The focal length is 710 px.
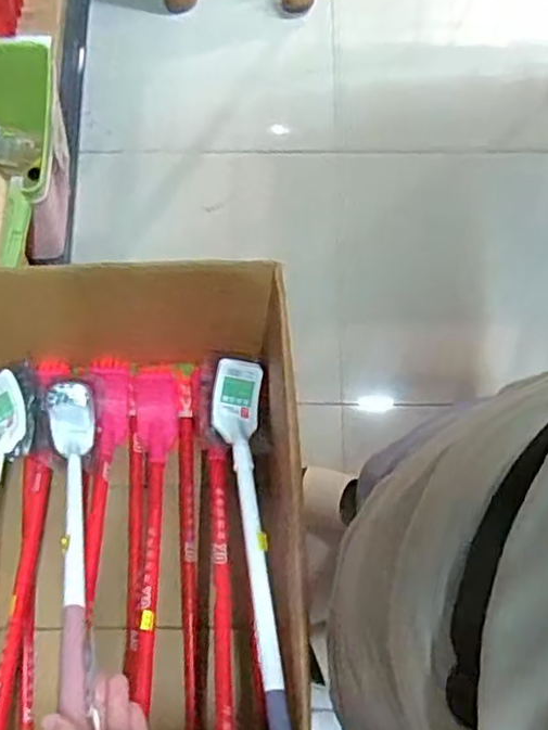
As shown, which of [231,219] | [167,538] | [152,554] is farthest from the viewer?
[231,219]

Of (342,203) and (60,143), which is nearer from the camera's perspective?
(60,143)

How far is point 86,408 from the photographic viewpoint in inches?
32.64

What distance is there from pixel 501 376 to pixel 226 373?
1002 mm

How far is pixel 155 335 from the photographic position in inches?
34.62

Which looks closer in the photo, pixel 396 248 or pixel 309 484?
pixel 309 484

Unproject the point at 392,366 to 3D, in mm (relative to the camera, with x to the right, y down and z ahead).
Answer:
(259, 14, 1648)

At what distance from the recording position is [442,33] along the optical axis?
6.616ft

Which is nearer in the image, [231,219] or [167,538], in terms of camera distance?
[167,538]

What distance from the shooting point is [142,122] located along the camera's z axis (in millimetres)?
1862

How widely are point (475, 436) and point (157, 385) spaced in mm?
534

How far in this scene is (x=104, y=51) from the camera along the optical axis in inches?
70.55

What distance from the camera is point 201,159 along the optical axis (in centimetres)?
169.4

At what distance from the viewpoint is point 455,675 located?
34.1cm

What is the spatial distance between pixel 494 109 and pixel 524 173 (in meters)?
0.18

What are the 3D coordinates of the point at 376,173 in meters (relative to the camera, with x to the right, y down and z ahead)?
(0.231, -0.440, 1.786)

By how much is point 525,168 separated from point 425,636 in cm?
167.0

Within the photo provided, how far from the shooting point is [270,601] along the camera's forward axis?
2.353ft

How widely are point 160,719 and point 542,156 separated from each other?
5.108 feet

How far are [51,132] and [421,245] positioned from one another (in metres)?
0.89

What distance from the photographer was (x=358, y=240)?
1.74m

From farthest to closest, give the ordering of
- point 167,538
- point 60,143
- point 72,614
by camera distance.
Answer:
point 60,143
point 167,538
point 72,614

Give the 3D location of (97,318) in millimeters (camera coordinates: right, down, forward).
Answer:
(-211, -50, 833)
